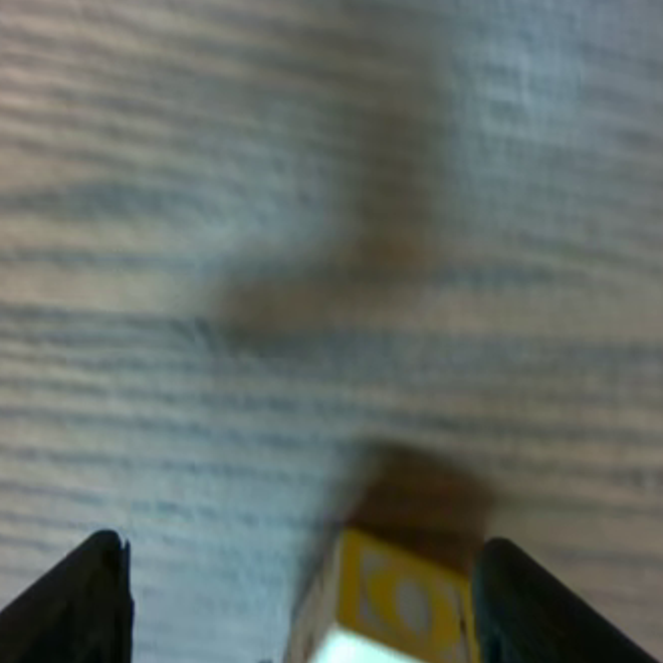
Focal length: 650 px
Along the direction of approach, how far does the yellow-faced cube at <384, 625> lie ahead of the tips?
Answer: 12 millimetres.
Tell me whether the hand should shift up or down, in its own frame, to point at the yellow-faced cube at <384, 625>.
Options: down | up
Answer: down
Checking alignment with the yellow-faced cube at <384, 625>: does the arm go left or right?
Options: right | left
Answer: right
